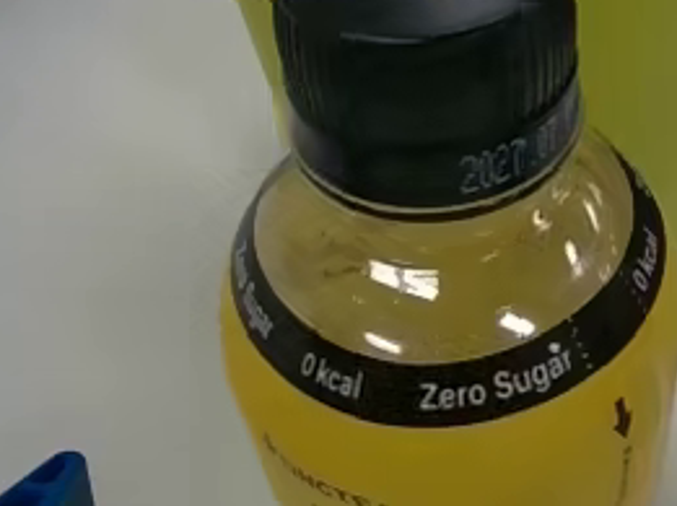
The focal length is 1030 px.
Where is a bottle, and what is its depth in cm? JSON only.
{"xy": [455, 356], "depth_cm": 11.2}
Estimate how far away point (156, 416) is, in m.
0.30
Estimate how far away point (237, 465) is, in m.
0.29
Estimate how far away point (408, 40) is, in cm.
9.0
